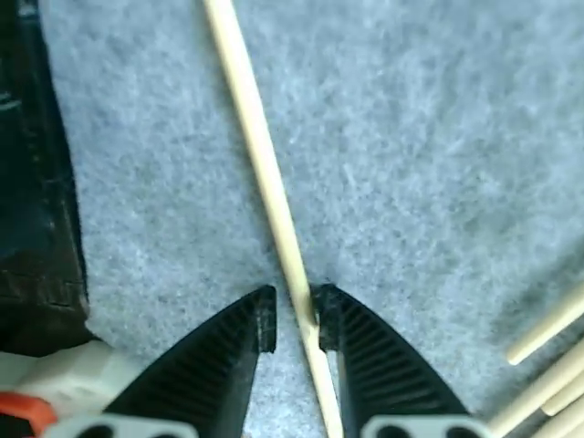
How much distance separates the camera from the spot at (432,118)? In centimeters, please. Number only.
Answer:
9.0
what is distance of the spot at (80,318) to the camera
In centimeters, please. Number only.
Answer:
12.9
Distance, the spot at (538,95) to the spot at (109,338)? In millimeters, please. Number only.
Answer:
134
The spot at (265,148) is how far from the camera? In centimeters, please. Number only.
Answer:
9.7
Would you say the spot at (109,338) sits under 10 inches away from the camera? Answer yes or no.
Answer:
yes
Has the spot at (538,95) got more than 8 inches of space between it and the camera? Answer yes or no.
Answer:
no
